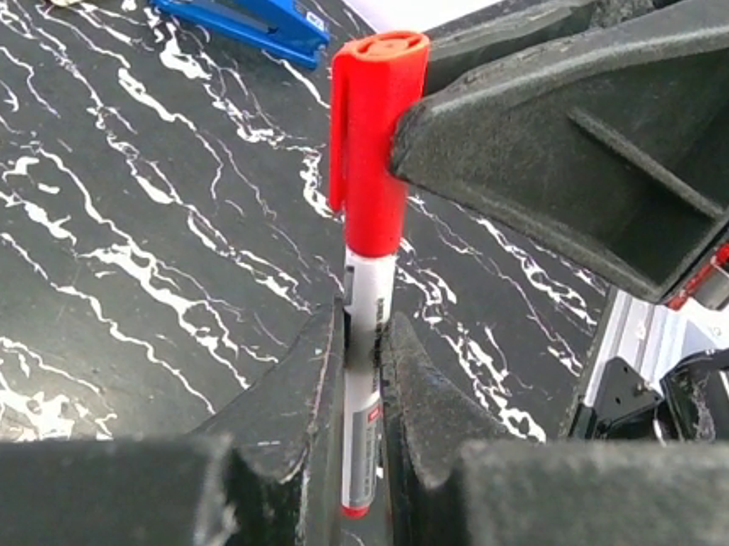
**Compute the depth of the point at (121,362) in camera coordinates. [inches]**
approximately 14.4in

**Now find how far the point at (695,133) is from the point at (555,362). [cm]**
approximately 44.2cm

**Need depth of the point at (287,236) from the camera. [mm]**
approximately 474mm

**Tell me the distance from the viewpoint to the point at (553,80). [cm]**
approximately 11.0cm

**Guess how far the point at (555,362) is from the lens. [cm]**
approximately 56.1cm

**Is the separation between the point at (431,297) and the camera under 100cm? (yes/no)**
yes

